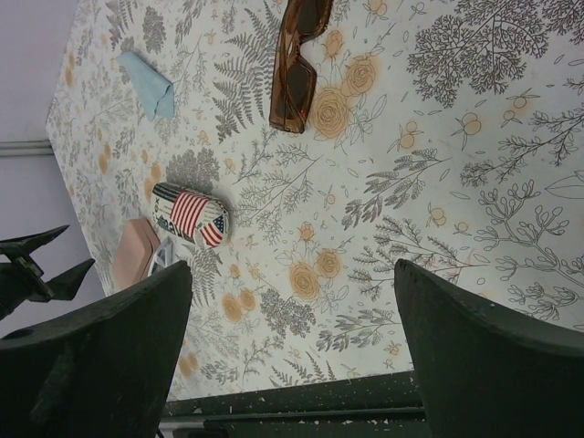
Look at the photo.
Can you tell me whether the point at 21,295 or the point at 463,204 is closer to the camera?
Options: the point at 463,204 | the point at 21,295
the point at 463,204
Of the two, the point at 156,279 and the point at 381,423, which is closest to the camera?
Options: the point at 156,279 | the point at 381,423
the point at 156,279
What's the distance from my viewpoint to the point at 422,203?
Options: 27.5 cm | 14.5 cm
27.5 cm
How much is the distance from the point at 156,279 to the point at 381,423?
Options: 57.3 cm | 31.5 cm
31.5 cm
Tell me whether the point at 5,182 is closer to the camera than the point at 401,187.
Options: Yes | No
No
